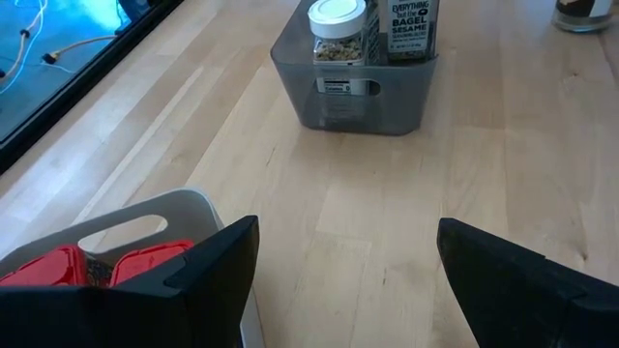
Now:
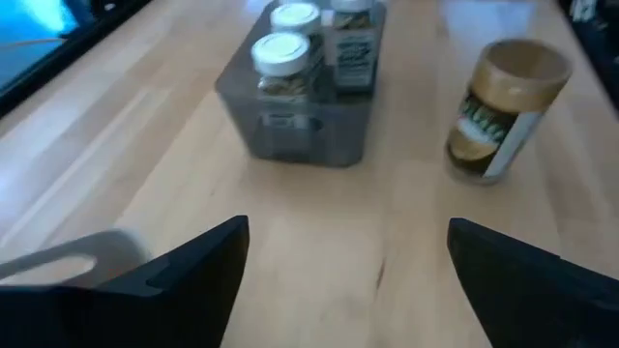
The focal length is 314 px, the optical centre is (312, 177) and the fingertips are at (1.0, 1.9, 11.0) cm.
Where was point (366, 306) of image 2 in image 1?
[429, 272]
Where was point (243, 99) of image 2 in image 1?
[298, 65]
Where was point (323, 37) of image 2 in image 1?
[378, 0]
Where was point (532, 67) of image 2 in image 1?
out of view
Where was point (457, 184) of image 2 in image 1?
[528, 148]
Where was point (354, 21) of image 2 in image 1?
out of view
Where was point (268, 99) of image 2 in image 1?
[323, 63]
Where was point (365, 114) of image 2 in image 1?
[426, 76]
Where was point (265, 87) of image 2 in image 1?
[321, 52]
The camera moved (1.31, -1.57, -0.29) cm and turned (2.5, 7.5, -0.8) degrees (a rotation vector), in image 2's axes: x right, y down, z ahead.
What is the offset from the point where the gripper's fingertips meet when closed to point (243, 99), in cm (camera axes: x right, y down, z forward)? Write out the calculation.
Match in image 1: (298, 65)
Lens distortion: small
With the camera's turn undone = (298, 65) rotated by (-2.5, -7.5, 0.8) degrees = (258, 78)
Parallax in y = 78 - 99 = -21 px
Pixels from centre = 78 - 177 = -99 px
Depth = (focal length * move down - pixels from centre * move ahead) / parallax = (314 * (-1.57) - (-99) * (-0.29)) / (-21) = (-492.98 - 28.71) / (-21) = -521.69 / (-21) = 24.8 cm
Right of the camera = (x - centre x) * depth / focal length = (243 - 312) * 24.8 / 314 = -5.4 cm
Down from the camera = (y - centre y) * depth / focal length = (99 - 177) * 24.8 / 314 = -6.2 cm
From the fingertips = (right, down, depth) - fingertips = (-5.4, -6.2, 24.8) - (1.0, 1.9, 11.0) = (-6.4, -8.1, 13.8) cm
Would closing now pinch that exact spot? no
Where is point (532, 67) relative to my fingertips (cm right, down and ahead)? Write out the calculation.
Match in image 1: out of view, so can't triangulate
Estimated depth ≈ 23.0 cm
Right of the camera ≈ 16.3 cm
Down from the camera ≈ -8.2 cm
From the fingertips = (right, down, depth) - fingertips = (16.3, -8.2, 23.0) - (1.0, 1.9, 11.0) = (15.3, -10.1, 12.0) cm
Would closing now pinch that exact spot? no
